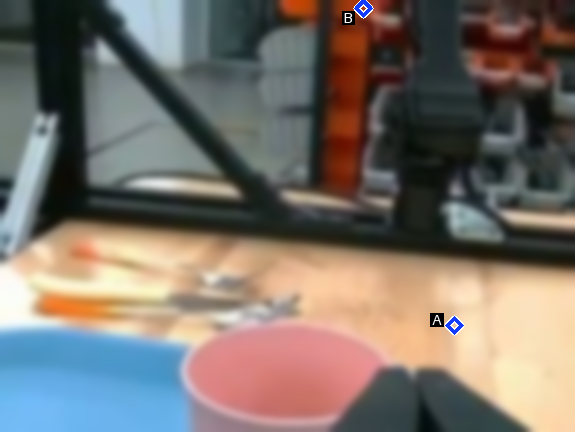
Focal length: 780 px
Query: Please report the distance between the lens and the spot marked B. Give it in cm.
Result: Looks like 276.6 cm.
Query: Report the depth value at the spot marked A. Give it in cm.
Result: Maybe 60.6 cm.
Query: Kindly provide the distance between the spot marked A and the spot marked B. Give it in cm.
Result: Straight line: 231.4 cm.
